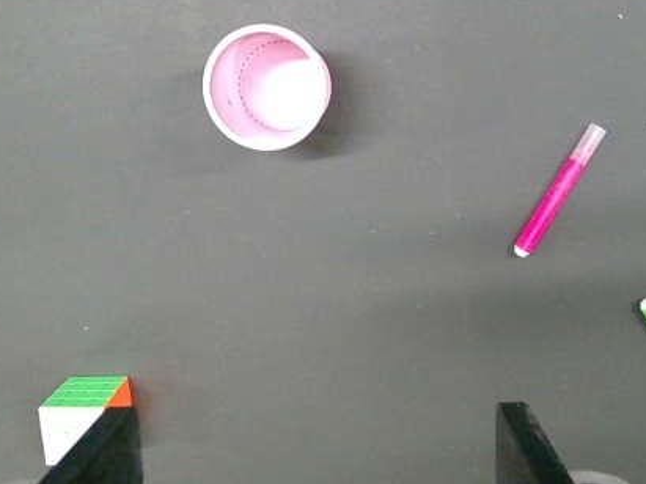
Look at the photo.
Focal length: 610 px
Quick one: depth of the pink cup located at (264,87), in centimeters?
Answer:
Its depth is about 53.1 centimeters.
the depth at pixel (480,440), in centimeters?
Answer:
60.7 centimeters.
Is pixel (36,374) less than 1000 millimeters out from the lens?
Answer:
yes
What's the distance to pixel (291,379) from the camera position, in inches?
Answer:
It's 23.9 inches away.
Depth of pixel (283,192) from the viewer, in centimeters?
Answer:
That's 55.8 centimeters.
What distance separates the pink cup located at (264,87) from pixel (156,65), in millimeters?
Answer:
Somewhere around 98 millimeters.
